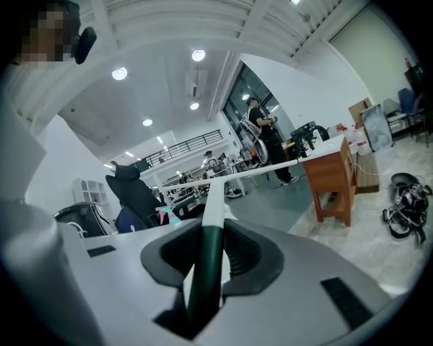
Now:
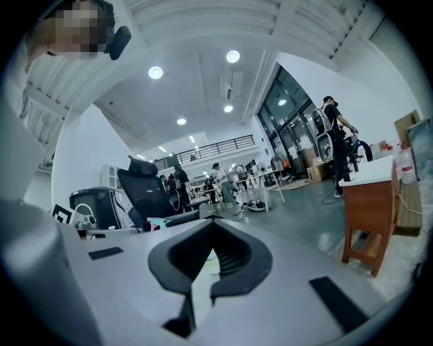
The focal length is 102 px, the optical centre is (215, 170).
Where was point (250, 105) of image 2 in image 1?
[215, 101]
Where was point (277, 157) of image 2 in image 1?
[244, 148]
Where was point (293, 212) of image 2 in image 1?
[266, 192]
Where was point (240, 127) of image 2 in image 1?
[207, 123]
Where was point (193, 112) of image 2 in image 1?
[159, 112]
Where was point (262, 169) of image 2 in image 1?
[232, 160]
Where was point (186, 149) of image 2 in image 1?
[155, 150]
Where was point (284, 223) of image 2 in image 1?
[260, 201]
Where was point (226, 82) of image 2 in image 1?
[191, 80]
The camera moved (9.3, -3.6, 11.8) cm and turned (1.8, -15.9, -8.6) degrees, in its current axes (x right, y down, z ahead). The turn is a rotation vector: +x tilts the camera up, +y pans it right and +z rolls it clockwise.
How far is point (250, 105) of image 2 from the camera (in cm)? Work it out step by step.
Match in image 1: (215, 101)
Lens distortion: too large to triangulate
Depth by eye ≈ 496.8 cm
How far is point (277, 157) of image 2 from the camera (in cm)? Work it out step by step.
Match in image 1: (244, 148)
Lens distortion: too large to triangulate
Depth by eye ≈ 455.8 cm
